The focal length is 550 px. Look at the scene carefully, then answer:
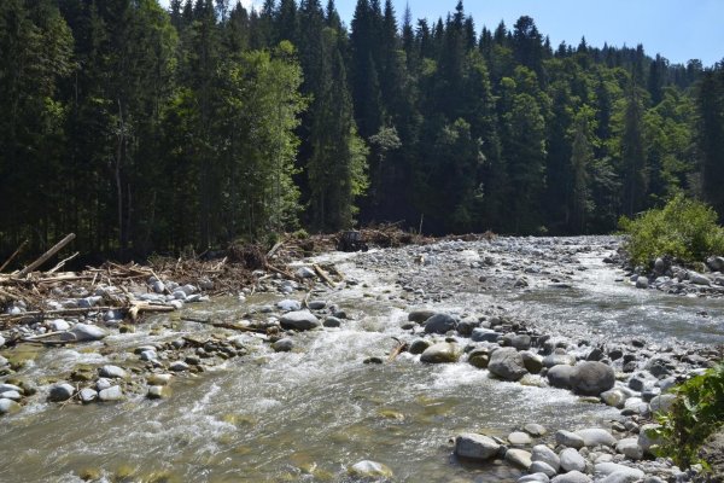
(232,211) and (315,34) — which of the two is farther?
(315,34)

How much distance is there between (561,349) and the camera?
9406mm

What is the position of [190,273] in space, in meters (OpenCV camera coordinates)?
(-5.27, 0.98, 16.89)

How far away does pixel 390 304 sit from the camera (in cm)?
1419

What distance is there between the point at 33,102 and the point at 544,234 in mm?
51516

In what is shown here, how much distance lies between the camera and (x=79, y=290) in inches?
555

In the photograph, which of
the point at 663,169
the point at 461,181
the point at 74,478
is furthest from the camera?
the point at 663,169

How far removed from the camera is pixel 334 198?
139 ft

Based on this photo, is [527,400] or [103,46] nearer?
[527,400]

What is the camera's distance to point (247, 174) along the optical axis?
2803cm

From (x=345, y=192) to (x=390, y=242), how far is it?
13352 mm

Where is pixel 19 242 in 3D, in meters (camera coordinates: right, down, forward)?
(-16.13, 0.03, 26.00)

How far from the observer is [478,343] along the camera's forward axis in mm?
10141

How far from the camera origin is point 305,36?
6034cm

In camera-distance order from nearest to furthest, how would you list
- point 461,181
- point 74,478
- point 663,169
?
point 74,478 → point 461,181 → point 663,169

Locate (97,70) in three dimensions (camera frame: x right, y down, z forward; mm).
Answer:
(-12785, -8242, 26609)

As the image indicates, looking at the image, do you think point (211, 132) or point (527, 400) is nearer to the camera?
point (527, 400)

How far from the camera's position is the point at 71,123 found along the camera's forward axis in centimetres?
2617

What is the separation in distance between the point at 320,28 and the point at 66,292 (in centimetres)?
5547

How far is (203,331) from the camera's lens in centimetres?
1134

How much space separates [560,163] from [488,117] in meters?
11.9

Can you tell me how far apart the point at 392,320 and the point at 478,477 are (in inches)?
276

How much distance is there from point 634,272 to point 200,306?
14.4 metres
